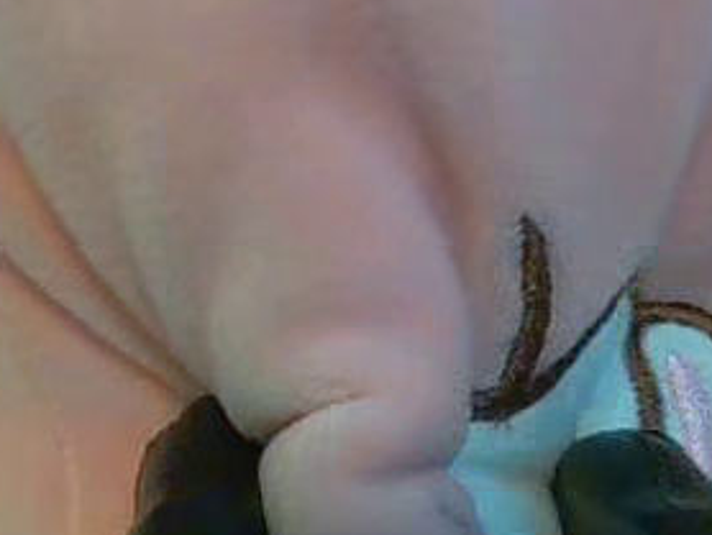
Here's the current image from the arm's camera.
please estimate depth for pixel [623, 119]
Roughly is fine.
Maybe 82mm.
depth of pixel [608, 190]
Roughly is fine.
Roughly 84mm from the viewpoint.
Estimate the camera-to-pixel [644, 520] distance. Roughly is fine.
Maybe 72mm.
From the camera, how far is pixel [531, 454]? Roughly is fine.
That's 86mm.
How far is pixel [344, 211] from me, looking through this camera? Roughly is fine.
75mm, roughly.
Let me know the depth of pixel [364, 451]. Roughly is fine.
I'd estimate 73mm.
